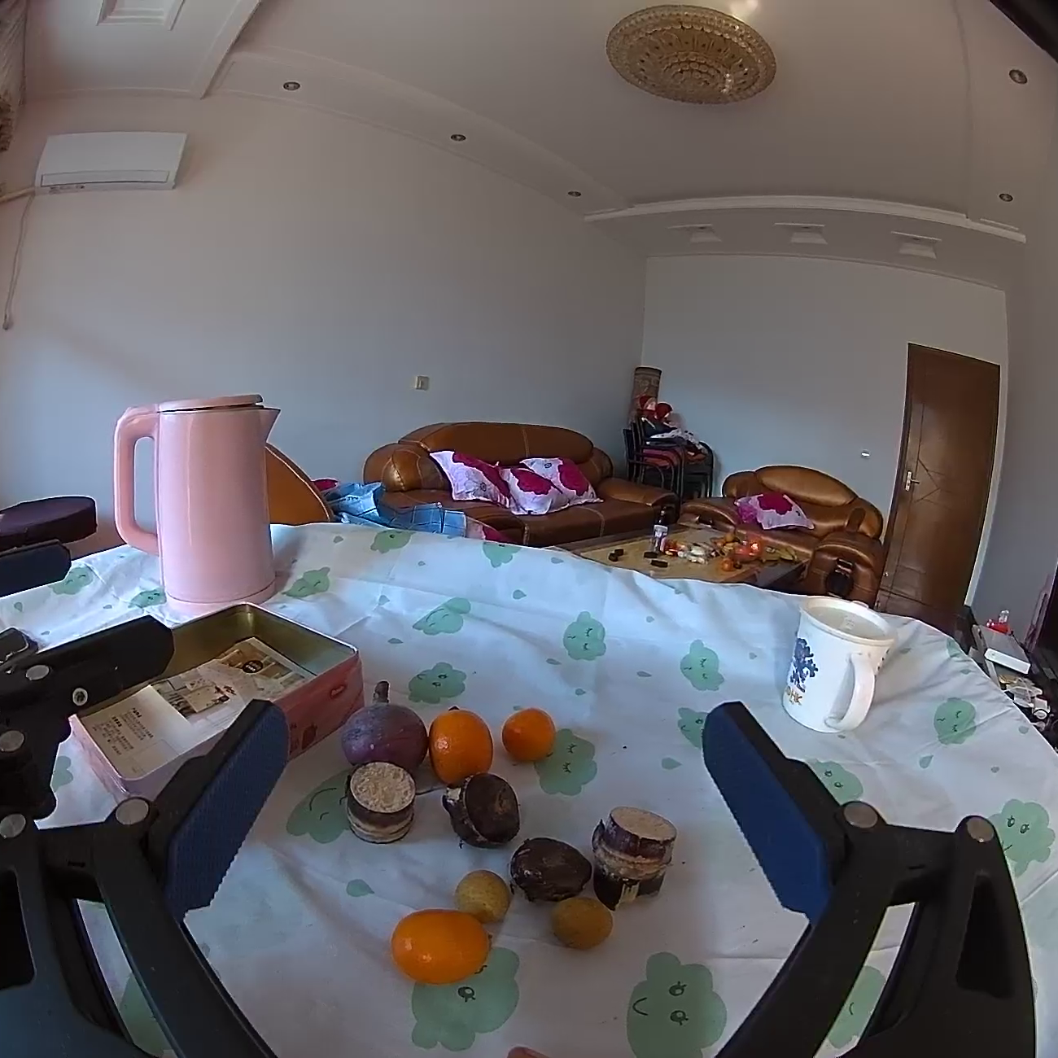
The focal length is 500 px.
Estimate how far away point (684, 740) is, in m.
0.335
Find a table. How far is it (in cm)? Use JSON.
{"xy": [653, 619], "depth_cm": 48.7}
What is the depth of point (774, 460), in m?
3.747
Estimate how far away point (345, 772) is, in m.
0.285
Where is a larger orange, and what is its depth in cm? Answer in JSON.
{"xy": [461, 745], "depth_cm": 27.3}
